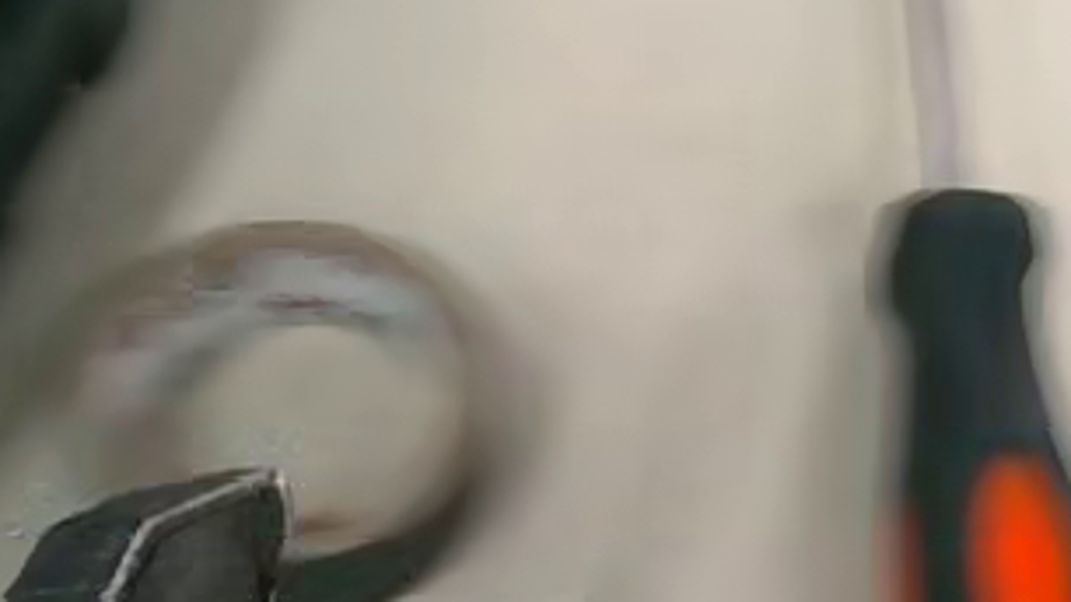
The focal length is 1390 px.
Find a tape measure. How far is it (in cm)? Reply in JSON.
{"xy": [176, 397], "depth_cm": 17.5}
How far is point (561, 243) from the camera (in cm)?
20.0
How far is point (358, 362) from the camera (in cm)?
17.9
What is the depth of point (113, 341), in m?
0.178
